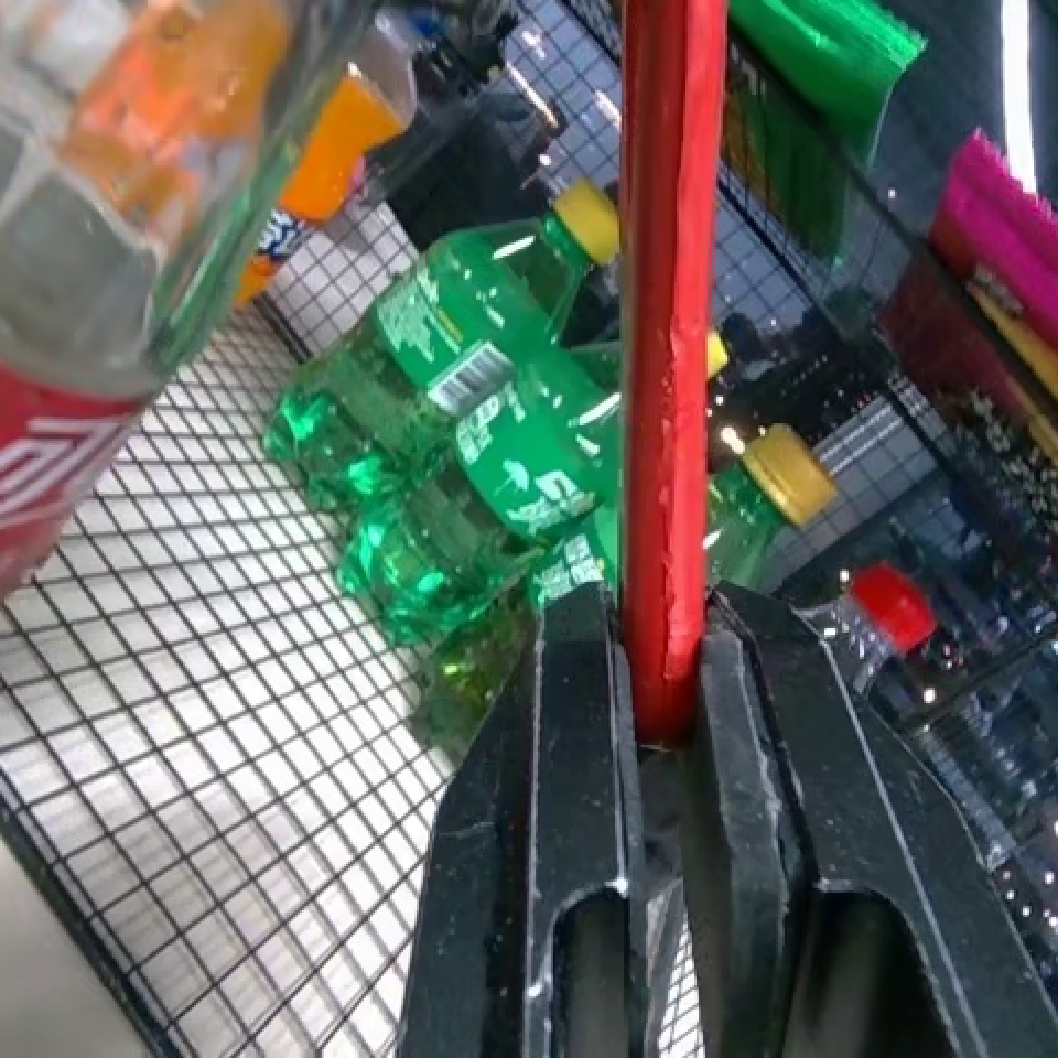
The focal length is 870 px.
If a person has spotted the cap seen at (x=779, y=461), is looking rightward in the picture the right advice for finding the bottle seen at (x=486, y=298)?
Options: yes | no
no
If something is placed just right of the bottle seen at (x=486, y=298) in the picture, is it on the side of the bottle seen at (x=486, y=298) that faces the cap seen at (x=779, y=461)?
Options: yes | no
yes
